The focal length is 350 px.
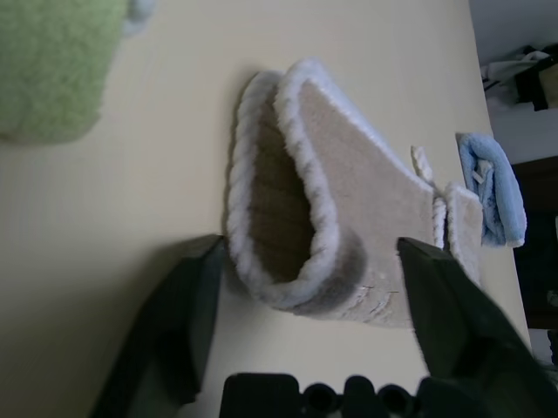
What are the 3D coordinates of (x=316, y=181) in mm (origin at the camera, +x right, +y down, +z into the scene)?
(14, -12, 128)

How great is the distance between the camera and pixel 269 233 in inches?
5.52

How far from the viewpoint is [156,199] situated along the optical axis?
11.3 cm

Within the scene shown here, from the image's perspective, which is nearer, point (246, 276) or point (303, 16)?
point (246, 276)

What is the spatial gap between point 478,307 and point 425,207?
8.08 inches

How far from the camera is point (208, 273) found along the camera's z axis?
105mm

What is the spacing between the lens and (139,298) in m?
0.105

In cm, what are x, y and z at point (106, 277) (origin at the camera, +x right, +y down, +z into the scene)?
(-4.8, 1.8, 9.7)

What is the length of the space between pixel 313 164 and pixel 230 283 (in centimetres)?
5.5

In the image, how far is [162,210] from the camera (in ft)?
0.373

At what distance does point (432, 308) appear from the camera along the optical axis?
9.7 centimetres

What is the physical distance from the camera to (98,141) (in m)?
0.102

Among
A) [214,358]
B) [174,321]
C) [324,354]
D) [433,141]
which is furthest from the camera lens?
[433,141]

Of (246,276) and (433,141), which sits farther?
(433,141)

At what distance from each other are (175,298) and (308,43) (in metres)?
0.179

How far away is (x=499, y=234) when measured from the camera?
1.613 feet
